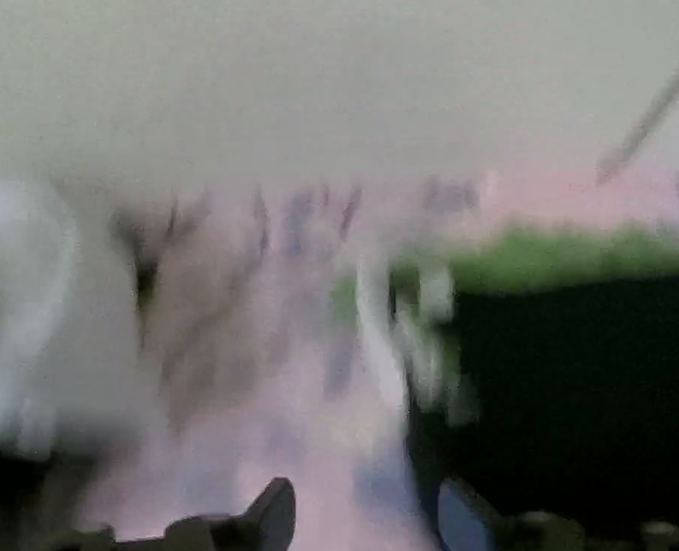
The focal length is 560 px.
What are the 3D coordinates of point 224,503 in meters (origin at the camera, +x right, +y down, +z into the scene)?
(-0.057, 0.108, 0.249)

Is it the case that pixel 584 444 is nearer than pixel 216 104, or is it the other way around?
pixel 584 444

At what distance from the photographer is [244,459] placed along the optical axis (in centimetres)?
27.2

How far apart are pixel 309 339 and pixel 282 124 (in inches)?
7.32

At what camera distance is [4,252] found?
0.932 feet

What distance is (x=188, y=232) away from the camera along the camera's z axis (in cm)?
45.1

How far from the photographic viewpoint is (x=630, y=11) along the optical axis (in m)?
0.40

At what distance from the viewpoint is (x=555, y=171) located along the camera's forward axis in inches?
19.29

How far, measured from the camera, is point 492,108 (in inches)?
17.63

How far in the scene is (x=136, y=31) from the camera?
366 millimetres

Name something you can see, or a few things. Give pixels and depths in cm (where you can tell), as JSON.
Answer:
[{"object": "dark garment", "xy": [659, 432], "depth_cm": 26.7}, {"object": "green band", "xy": [570, 256]}]

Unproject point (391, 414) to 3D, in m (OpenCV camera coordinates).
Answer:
(0.028, 0.075, 0.294)

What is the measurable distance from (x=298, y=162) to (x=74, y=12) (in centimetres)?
22.1

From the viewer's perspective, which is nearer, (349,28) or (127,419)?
(127,419)

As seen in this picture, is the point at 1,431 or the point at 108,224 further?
the point at 108,224

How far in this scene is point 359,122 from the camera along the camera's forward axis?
44.4 cm

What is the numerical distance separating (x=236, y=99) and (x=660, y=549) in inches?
16.08

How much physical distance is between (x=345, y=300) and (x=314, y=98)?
0.543ft
